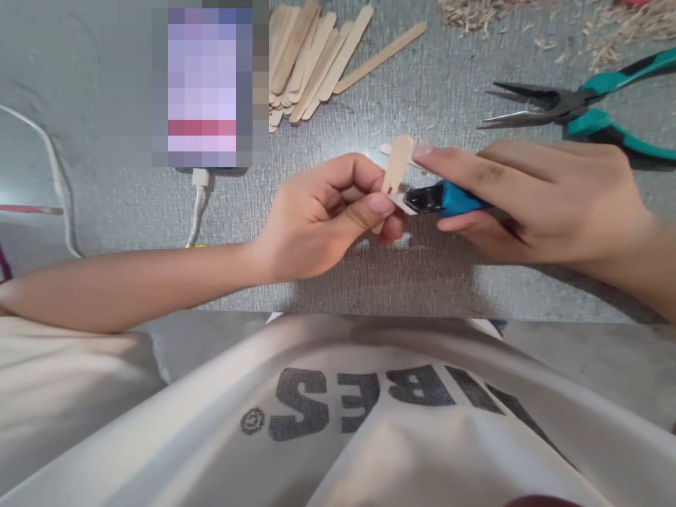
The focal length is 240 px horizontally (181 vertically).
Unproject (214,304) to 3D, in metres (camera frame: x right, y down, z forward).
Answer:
(-0.135, 0.074, 0.255)

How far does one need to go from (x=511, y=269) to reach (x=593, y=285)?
7.1 centimetres

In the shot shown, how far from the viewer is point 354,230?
0.149m

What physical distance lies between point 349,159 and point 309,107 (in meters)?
0.115

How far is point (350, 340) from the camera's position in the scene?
26.5 cm

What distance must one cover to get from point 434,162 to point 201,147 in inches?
8.38

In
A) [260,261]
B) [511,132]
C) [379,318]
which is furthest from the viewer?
[379,318]

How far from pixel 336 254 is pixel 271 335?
14.2 cm

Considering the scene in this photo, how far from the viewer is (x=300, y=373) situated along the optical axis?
0.670 feet

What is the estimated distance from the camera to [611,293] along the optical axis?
0.775 feet

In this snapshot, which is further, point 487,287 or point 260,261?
point 487,287

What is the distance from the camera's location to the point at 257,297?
24.9 centimetres

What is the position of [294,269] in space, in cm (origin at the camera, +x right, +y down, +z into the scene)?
(-2.9, 1.4, 15.8)

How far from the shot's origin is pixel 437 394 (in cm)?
17.7

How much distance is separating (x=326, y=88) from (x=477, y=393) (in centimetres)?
32.5

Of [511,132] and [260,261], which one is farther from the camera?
[511,132]

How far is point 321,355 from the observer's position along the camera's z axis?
23.1 centimetres

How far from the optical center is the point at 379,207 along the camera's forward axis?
0.143m

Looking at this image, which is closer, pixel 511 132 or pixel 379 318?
pixel 511 132

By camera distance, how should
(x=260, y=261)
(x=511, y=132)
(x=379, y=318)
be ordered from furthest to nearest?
1. (x=379, y=318)
2. (x=511, y=132)
3. (x=260, y=261)

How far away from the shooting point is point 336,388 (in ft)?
0.661

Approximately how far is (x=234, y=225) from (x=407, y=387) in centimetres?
23.1

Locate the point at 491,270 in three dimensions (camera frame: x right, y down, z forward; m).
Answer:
(0.136, 0.020, 0.231)
